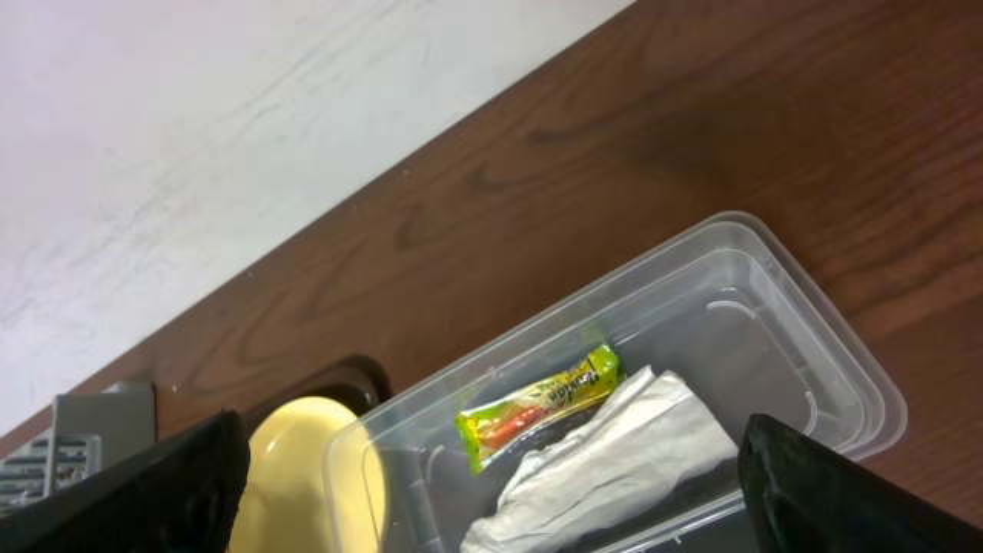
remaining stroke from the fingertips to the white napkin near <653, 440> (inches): 7.0
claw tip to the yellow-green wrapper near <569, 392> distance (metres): 0.270
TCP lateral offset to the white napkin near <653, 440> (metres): 0.106 right
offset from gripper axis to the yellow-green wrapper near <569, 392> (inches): 2.2 right / 6.0 down
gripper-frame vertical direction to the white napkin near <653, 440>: down
